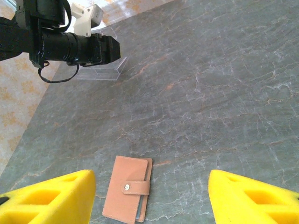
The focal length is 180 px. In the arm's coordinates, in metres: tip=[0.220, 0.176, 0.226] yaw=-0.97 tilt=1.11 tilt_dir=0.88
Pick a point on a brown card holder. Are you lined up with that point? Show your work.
Brown card holder: pixel (127, 194)
Spot straight below the gripper: (228, 210)
Offset right in the picture: about -0.154 m
Offset up in the picture: about 0.030 m
Picture right, in the arm's axes = (cos(yaw), sin(yaw)) = (cos(-0.97), sin(-0.97)) = (0.565, -0.825)
Picture up, in the arm's axes = (-sin(yaw), cos(yaw)) = (0.825, 0.565)
Move = offset right * picture right + offset up * picture up = -0.154 * (0.565, -0.825) + 0.030 * (0.825, 0.565) = (-0.062, 0.144) m
New position = tip + move = (0.220, 0.176) + (-0.062, 0.144) = (0.158, 0.320) m
Length of the move = sqrt((-0.062)^2 + 0.144^2) = 0.157 m
Lined up (within 0.02 m)? 0.157 >= 0.02, so no
